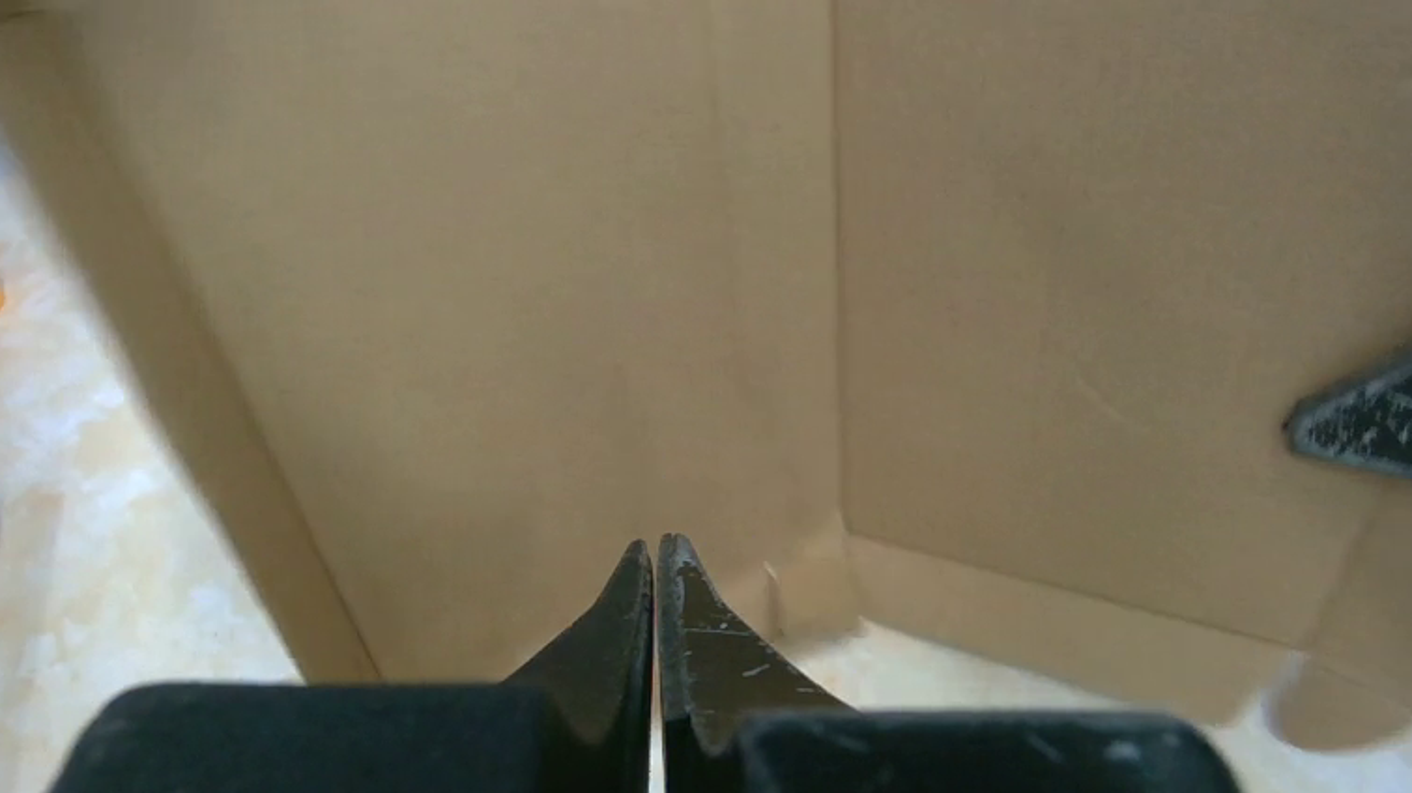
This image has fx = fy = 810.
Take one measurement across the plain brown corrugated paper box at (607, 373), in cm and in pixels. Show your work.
Physical size ≈ 24.7 cm
Endpoints: (135, 373), (1347, 373)
Size in pixels = 1347 − 135 = 1212 px
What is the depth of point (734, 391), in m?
0.23
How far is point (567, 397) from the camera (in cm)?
20.5
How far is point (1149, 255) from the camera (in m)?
0.18
